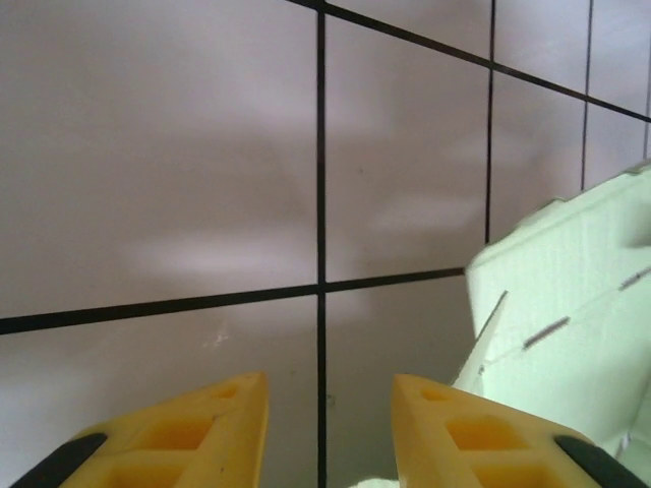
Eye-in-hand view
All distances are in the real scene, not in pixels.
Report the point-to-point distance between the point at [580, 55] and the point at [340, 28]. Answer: Roughly 7.2 in
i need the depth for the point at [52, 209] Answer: Roughly 4.0 in
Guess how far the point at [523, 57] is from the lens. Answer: Roughly 8.3 in
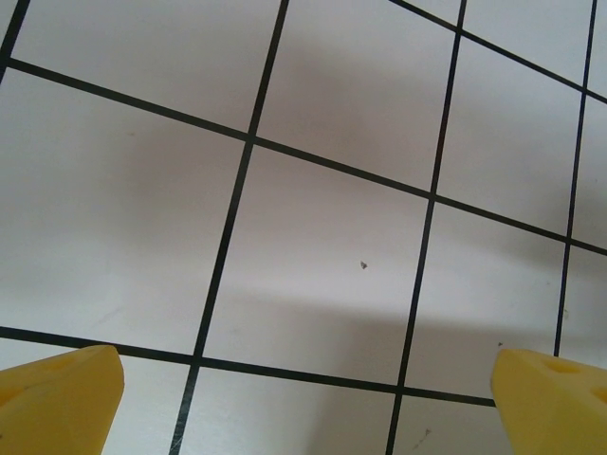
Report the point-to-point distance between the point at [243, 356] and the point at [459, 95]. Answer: Roughly 7.1 in
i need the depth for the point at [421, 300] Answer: Roughly 7.6 in
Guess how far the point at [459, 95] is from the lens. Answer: Roughly 8.3 in
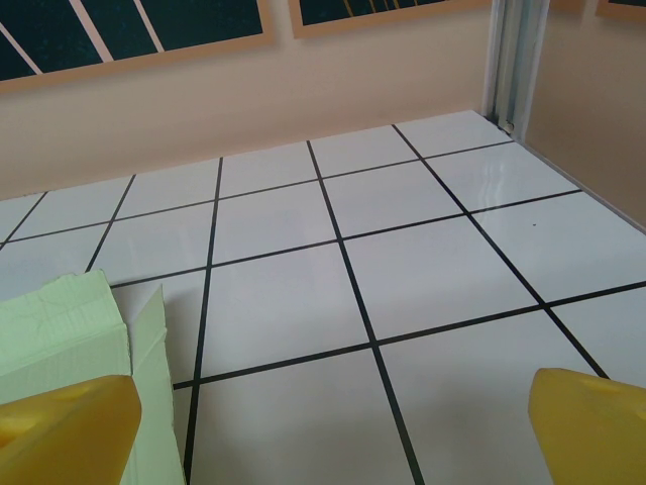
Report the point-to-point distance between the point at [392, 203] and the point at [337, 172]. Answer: Roughly 3.1 in
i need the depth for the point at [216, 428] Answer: Roughly 7.7 in
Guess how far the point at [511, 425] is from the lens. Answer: Roughly 6.9 in
